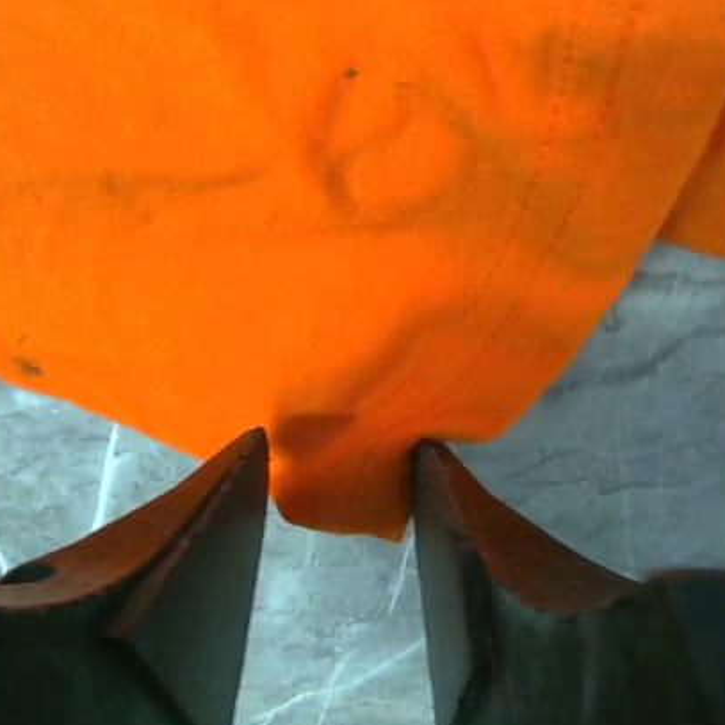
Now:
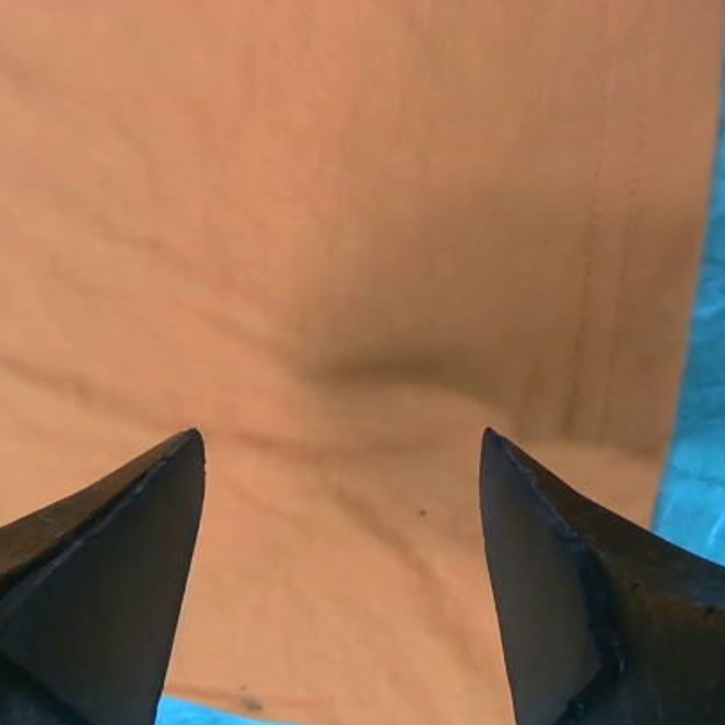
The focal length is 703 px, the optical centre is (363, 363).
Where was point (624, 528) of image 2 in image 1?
on the gripper
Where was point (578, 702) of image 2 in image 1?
on the gripper
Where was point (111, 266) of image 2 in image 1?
out of view
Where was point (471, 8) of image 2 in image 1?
out of view
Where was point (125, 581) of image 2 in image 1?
on the gripper
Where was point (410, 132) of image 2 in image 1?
out of view
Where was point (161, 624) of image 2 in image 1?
on the gripper
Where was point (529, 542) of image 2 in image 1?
on the gripper
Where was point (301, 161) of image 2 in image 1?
out of view
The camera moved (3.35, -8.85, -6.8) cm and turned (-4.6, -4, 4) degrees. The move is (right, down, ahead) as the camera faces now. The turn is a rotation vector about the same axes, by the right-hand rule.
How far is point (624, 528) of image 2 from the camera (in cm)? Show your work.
Match in image 1: it moves with the camera, so can't triangulate
Estimated depth ≈ 9.3 cm
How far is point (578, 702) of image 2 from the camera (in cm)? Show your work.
Match in image 1: it moves with the camera, so can't triangulate
Estimated depth ≈ 7.9 cm
